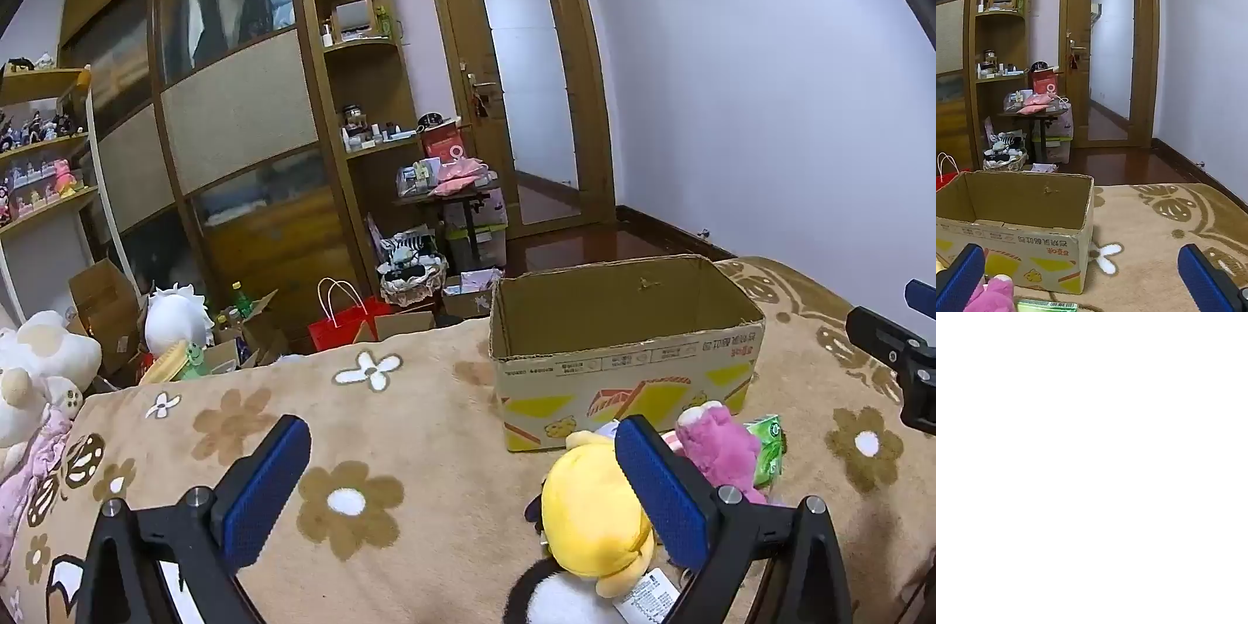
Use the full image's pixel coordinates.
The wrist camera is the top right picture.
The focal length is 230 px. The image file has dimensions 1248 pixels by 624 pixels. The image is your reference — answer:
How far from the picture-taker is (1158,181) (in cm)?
163.4

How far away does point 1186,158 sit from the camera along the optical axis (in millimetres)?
1753

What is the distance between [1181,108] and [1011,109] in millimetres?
1318

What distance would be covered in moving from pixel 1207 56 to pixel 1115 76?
0.876 m

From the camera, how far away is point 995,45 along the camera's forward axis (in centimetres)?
134.8

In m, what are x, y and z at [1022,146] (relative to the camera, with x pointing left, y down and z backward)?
(0.479, -0.071, -1.545)

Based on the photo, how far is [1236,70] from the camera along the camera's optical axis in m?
1.126

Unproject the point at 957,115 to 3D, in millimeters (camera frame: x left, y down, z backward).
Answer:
(864, -284, -1289)

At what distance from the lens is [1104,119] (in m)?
2.146

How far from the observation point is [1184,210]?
17.87 inches

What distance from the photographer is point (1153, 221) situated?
0.412m

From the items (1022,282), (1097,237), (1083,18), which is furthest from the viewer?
(1083,18)

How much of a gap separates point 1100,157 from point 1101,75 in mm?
738

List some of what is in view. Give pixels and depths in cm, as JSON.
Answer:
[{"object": "closed door", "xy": [1113, 60], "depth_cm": 194.6}, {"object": "open box", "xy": [1008, 230], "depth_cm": 22.6}]

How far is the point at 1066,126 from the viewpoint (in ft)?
5.304

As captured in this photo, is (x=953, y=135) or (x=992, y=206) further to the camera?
(x=953, y=135)

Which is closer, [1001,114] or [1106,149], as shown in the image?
[1001,114]

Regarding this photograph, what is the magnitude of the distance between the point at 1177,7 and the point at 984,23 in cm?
153.3
